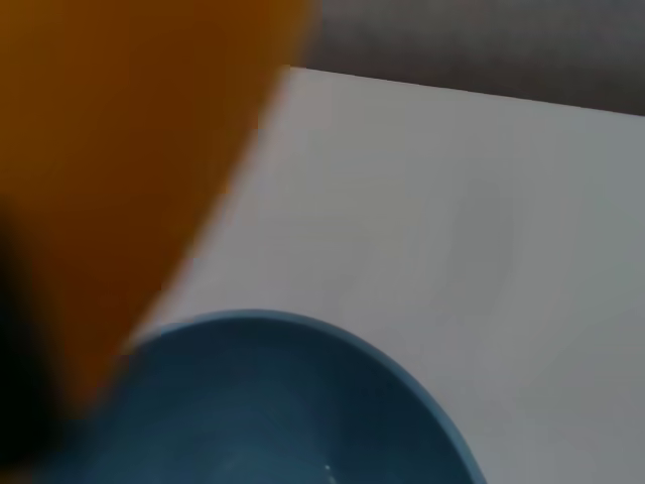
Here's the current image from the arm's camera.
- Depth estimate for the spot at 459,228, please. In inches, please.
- 16 in
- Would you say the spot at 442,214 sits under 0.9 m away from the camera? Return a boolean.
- True
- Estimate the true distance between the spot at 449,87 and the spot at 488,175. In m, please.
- 0.16 m
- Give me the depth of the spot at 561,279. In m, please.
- 0.36 m
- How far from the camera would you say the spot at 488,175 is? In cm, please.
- 43 cm
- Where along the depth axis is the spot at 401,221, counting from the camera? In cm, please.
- 41 cm
